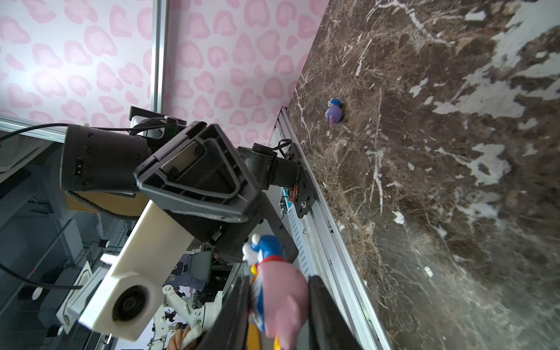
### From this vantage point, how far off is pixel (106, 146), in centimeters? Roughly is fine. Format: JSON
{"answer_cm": 17}

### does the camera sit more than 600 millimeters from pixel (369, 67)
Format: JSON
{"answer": false}

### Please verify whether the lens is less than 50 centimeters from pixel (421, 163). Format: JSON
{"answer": true}

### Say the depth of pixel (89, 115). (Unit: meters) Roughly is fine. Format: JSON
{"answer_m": 0.62}

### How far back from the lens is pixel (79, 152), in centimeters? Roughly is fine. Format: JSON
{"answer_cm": 16}

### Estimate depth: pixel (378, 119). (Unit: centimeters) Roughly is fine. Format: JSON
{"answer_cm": 28}

